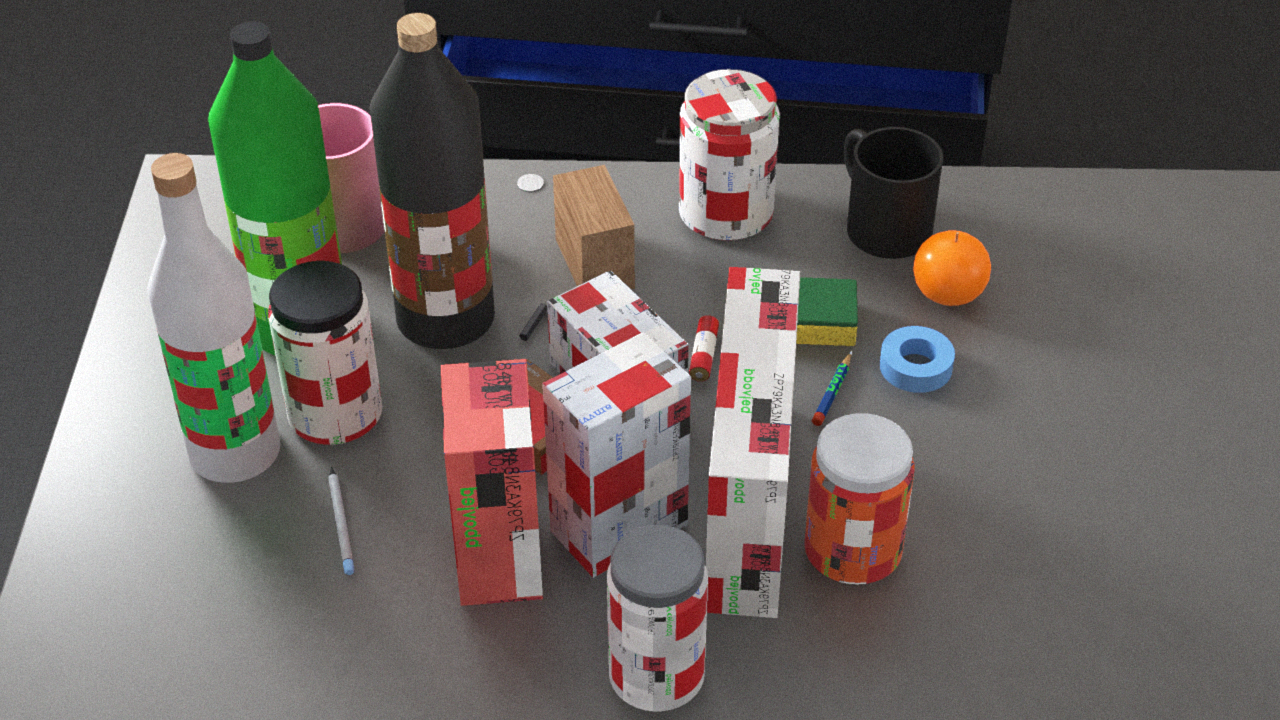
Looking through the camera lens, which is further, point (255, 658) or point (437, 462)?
point (437, 462)

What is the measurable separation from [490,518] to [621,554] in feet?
0.402

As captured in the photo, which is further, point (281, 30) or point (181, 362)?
point (281, 30)

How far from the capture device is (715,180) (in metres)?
1.741

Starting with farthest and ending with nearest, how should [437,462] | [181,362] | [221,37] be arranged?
[221,37], [437,462], [181,362]

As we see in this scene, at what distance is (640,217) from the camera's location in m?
1.820

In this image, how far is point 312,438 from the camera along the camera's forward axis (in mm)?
1605

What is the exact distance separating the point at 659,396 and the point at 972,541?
0.299 m

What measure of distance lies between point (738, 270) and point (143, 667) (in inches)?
21.56

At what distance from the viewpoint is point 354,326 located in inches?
60.44

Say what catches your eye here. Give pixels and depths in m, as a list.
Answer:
- box (617,448): 1.429 m

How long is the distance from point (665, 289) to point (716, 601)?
0.370 meters

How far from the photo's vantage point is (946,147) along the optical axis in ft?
8.566

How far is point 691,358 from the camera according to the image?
1671 mm

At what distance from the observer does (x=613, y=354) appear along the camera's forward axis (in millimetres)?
1448

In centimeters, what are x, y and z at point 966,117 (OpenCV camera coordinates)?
(43.4, -32.2, 257.3)

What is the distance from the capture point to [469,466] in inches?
54.46

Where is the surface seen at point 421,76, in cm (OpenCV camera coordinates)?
(-17.1, -22.2, 151.8)
